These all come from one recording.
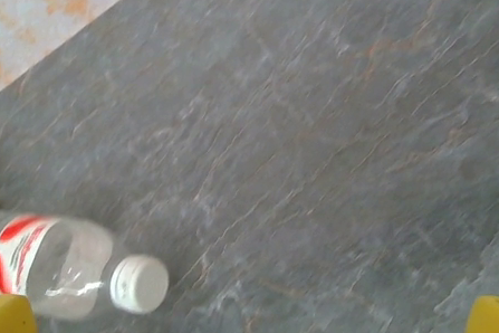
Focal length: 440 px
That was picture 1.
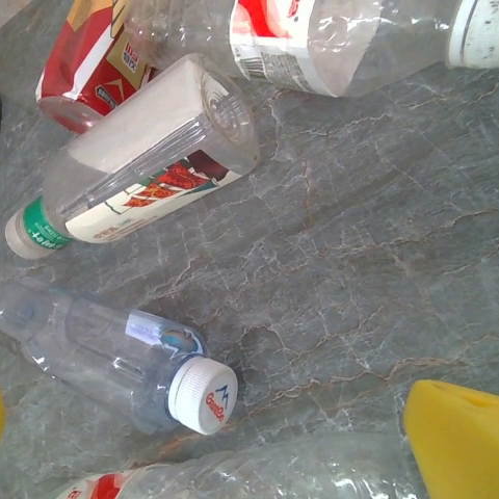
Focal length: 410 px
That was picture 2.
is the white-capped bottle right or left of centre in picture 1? left
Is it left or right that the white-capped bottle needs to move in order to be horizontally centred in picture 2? right
